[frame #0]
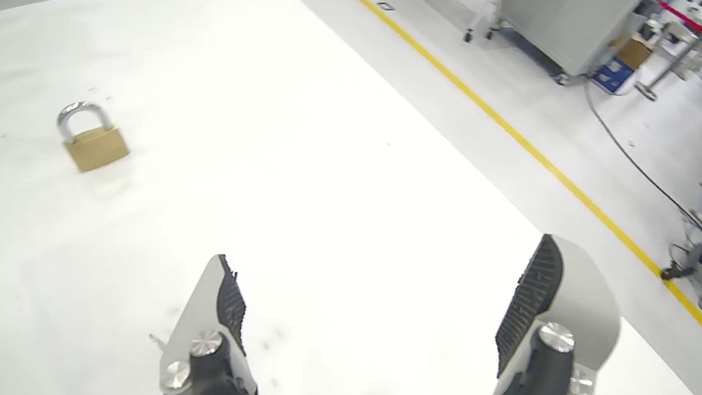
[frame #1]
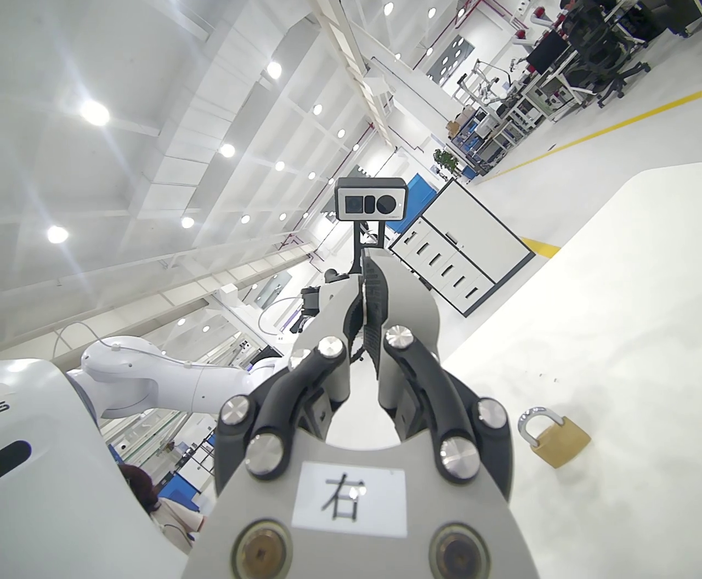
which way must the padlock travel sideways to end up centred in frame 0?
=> right
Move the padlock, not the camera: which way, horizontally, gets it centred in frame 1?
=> left
